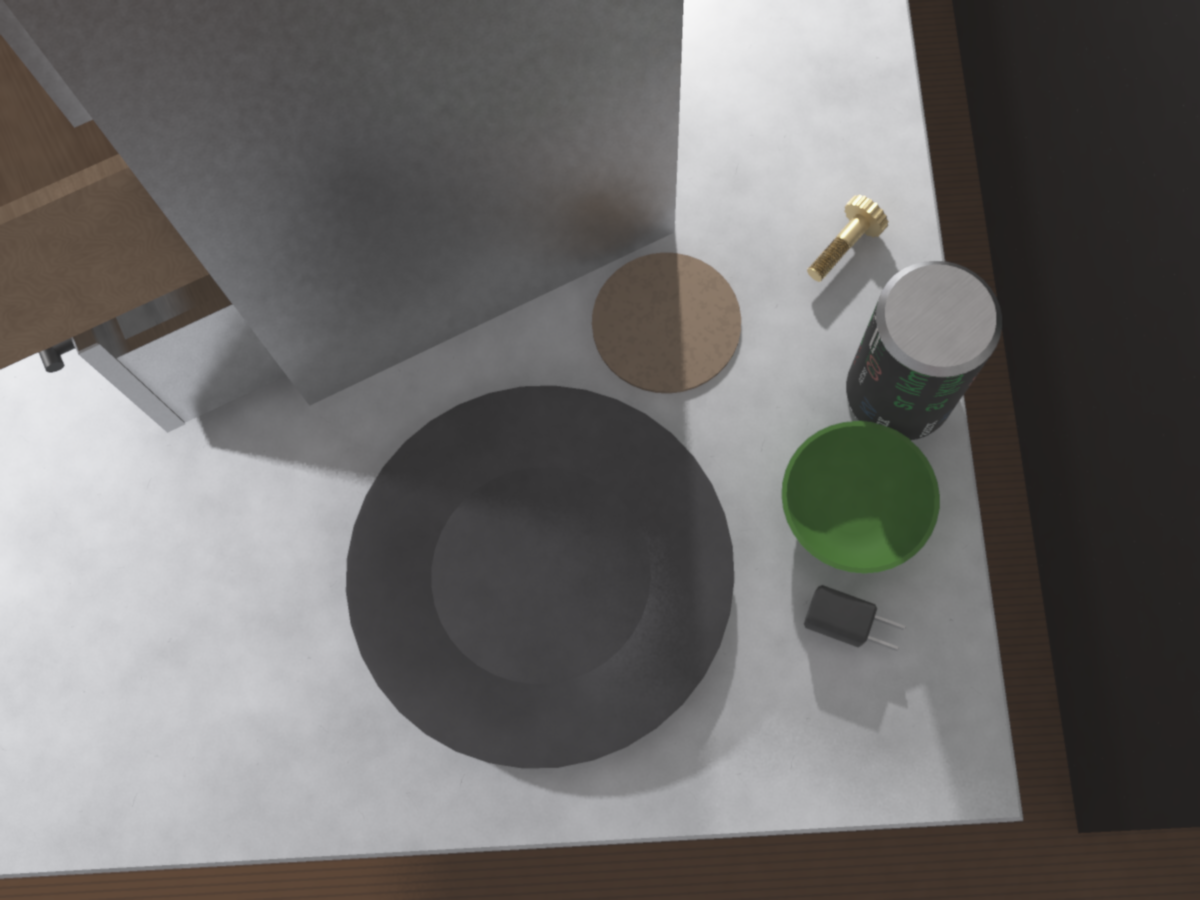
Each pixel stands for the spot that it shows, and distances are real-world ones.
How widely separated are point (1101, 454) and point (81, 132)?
3.395 ft

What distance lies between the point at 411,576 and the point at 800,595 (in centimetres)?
22.9

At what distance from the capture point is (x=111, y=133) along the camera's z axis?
0.520 meters

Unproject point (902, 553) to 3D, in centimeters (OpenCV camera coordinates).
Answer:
(17.4, 5.9, 76.8)

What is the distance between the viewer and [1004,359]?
1.673 metres

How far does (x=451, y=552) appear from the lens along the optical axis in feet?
2.614

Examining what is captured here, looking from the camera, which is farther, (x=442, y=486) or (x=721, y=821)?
(x=442, y=486)

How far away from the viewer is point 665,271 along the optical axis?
0.845 m

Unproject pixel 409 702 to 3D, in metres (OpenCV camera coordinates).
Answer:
(-0.108, 0.144, 0.761)

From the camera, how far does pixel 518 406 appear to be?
0.811 meters

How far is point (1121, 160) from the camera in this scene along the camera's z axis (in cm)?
125.9

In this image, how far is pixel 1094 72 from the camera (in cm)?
131.4

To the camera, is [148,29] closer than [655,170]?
Yes

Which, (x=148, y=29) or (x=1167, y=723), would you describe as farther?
(x=1167, y=723)

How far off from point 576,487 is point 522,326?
0.367 ft

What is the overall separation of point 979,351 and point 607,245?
0.244 meters

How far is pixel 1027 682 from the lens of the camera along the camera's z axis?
61.31 inches
